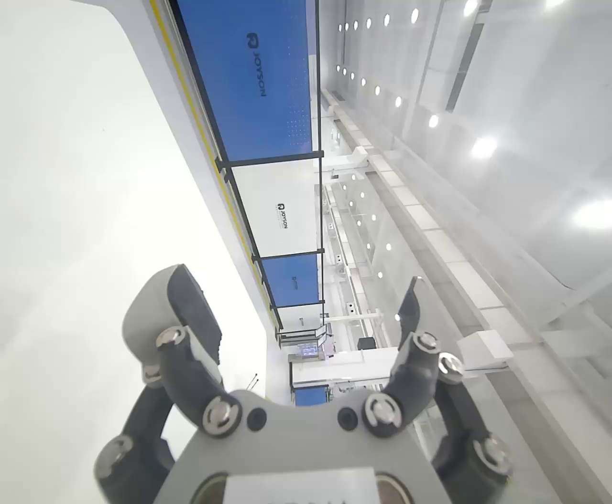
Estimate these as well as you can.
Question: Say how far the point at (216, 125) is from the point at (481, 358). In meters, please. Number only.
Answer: 4.08

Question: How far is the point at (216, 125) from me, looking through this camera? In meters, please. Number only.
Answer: 2.00

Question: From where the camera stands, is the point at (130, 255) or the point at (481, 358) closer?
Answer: point at (130, 255)

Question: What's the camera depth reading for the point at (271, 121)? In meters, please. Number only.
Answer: 1.99

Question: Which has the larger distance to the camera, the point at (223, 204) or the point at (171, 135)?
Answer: point at (223, 204)

